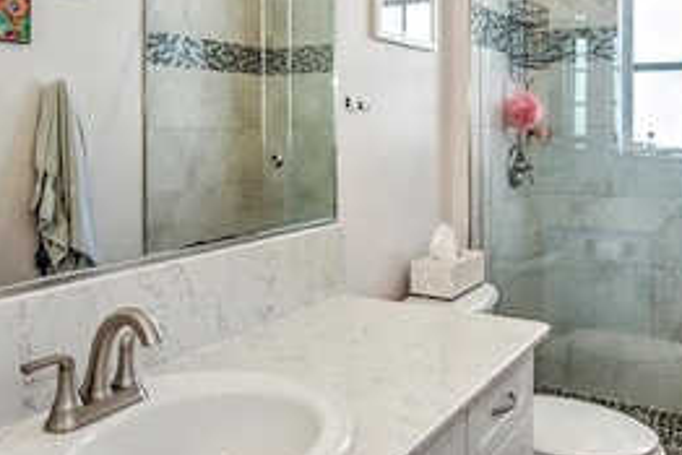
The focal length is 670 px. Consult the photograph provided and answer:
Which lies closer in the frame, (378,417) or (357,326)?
(378,417)

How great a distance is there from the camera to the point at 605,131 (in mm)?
2363

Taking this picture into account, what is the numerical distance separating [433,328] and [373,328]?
13cm

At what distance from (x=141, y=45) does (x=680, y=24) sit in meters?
2.01

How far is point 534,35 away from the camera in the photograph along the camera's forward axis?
2487 mm

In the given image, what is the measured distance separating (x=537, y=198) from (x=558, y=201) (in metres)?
0.08

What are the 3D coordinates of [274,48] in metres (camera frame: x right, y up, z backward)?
(-0.14, 0.43, -1.58)

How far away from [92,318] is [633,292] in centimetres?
189

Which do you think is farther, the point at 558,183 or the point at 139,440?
the point at 558,183

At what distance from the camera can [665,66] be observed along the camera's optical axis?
7.68 feet

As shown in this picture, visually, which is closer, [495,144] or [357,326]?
[357,326]

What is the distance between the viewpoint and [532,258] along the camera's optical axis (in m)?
2.57

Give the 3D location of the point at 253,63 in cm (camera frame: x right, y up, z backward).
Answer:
(-19, 38, -154)

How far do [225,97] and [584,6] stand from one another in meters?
1.57

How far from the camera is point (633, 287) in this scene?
93.6 inches

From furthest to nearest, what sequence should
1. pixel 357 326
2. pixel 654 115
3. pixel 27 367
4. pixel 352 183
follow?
pixel 654 115
pixel 352 183
pixel 357 326
pixel 27 367

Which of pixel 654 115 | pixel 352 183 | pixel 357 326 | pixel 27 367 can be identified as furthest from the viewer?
pixel 654 115

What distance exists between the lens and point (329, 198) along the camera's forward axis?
70.1 inches

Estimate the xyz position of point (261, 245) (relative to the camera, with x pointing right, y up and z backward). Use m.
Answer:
(-0.16, -0.03, -1.55)

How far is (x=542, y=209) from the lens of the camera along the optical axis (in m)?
2.53

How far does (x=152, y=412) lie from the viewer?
3.65 ft

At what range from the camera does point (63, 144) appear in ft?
3.87

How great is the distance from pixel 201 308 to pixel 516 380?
659 mm
